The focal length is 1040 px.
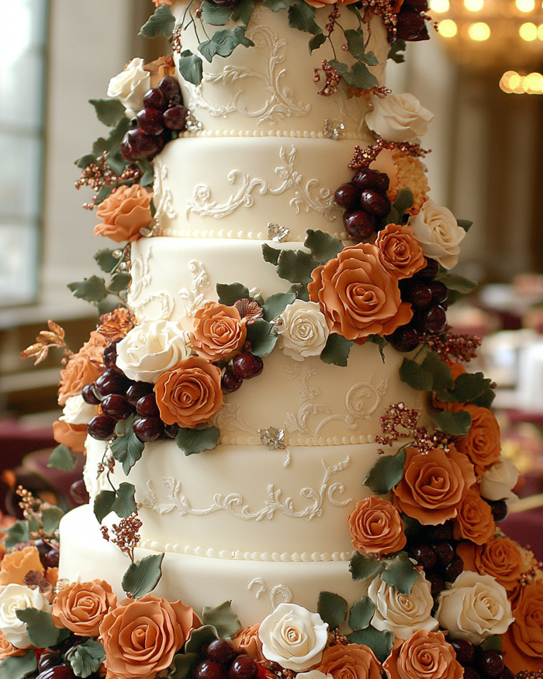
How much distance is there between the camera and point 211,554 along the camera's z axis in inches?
81.4

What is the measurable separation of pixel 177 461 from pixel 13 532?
637mm

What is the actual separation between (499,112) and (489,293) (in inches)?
154

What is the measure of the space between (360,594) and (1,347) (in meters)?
5.05

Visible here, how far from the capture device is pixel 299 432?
6.84 feet

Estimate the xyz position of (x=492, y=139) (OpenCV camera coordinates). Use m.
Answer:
(3.76, -3.42, 17.54)

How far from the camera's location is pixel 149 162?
7.74 ft

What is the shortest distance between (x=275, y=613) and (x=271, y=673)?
11cm

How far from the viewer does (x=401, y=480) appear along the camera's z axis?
2.07 m

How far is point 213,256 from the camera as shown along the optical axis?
213 centimetres

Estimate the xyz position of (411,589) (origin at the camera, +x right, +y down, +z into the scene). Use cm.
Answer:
(27, 48, 200)

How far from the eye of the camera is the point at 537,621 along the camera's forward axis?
217cm

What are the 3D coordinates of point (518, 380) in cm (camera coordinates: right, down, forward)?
(228, 38, 955)

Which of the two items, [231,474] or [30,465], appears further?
[30,465]

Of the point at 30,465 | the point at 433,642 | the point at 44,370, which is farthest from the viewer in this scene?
the point at 44,370

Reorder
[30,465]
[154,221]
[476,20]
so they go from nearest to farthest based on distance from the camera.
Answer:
[154,221] → [30,465] → [476,20]

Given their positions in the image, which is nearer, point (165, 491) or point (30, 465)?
point (165, 491)

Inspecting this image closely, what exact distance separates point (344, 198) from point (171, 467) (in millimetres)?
652

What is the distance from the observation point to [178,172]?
7.35 feet

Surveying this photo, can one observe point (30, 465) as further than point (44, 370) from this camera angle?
No

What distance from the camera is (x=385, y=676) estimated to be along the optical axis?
199cm

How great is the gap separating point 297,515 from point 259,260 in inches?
20.4

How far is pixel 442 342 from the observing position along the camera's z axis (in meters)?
2.24
